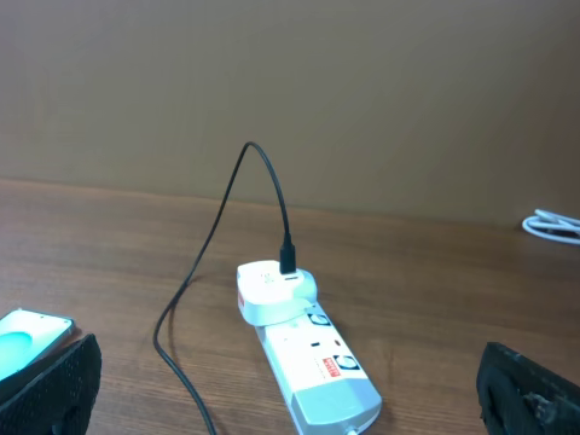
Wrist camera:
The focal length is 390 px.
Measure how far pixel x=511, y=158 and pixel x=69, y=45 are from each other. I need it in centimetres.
The Euclidean distance from pixel x=511, y=158 to pixel x=69, y=45 measures 68.4 cm.
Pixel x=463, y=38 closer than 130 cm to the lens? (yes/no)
yes
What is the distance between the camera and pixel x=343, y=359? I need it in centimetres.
The estimated depth of pixel x=343, y=359 from the camera is 31.9 cm.
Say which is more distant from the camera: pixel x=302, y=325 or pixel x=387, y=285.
Measured from the camera, the farther of pixel x=302, y=325 and pixel x=387, y=285 is pixel x=387, y=285.
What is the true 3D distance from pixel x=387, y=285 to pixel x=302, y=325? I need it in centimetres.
The direct distance between pixel x=387, y=285 and pixel x=302, y=325 works out to 15.3 cm.
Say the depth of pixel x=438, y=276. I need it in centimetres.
From the lens, pixel x=438, y=276 is about 48.5 cm away.
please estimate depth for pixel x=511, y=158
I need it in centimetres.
The depth of pixel x=511, y=158 is 58.3 cm.
